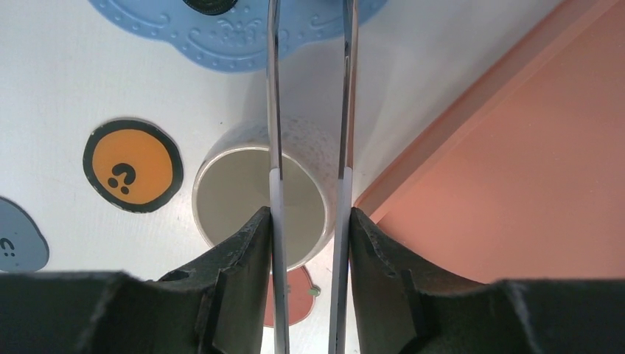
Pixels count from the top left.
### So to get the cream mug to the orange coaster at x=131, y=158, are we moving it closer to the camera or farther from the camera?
Farther

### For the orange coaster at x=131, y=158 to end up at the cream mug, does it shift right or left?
Right

